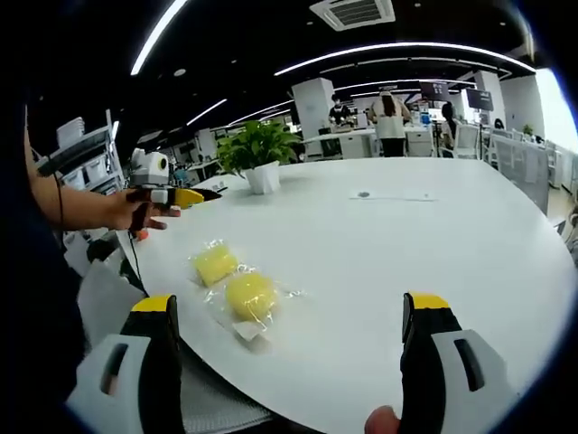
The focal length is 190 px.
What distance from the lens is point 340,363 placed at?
6.78 inches

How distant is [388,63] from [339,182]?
221.36 inches

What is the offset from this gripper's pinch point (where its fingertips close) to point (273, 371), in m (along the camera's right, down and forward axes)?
(-0.034, 0.145, 0.053)

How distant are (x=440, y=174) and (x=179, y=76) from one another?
4.186 metres

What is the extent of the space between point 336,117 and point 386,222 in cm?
409.9

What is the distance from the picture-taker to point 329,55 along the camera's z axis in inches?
113.60

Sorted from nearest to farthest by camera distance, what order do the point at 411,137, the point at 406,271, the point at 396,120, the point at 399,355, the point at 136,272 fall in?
the point at 399,355
the point at 406,271
the point at 136,272
the point at 396,120
the point at 411,137

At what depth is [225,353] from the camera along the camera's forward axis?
21.1cm

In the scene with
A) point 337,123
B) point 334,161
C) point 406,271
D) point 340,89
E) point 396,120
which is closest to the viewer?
point 406,271

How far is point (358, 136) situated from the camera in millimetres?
2848

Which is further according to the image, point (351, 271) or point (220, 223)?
point (220, 223)

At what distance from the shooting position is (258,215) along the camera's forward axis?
25.30 inches

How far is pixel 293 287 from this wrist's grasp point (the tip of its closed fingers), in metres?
0.203

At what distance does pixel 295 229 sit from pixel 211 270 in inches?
9.37

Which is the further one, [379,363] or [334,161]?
[334,161]

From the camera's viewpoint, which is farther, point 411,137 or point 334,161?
point 411,137

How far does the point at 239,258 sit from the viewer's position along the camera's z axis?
437 millimetres

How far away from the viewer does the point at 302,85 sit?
15.607 ft

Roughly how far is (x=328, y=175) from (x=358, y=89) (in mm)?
6582

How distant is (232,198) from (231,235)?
16.31 inches

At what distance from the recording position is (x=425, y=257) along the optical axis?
282mm

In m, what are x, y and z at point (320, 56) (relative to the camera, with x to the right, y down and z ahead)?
(0.617, -3.290, 2.958)

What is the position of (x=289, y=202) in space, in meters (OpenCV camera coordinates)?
(-0.004, -0.041, 0.690)

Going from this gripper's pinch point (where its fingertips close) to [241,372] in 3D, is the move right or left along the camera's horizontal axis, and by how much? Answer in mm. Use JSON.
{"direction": "left", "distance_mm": 77}

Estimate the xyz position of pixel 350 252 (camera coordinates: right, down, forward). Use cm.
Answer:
(12.0, 7.8, 36.3)

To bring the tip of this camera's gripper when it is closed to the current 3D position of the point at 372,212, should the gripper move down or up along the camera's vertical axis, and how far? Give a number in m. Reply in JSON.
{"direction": "up", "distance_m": 0.057}

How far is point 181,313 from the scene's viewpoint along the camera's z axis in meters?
0.294
